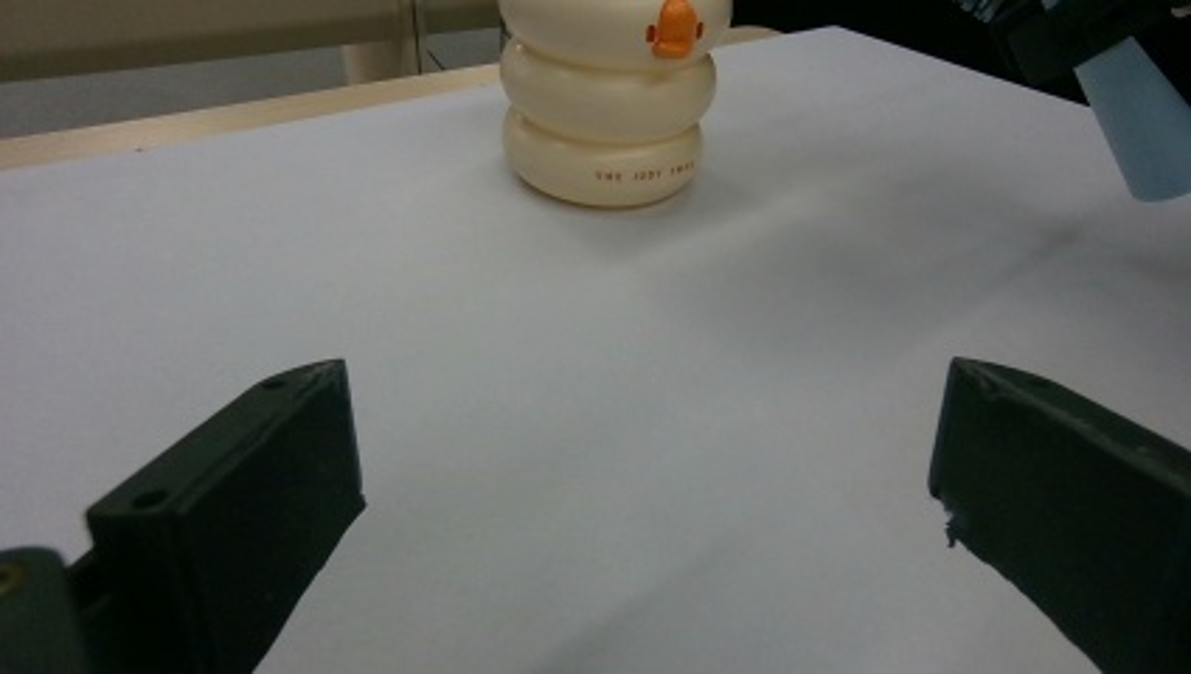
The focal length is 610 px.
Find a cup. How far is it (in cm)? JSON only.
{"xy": [605, 108], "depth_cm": 26.2}
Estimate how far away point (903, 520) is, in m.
0.180
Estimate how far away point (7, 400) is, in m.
0.184
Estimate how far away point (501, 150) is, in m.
0.340
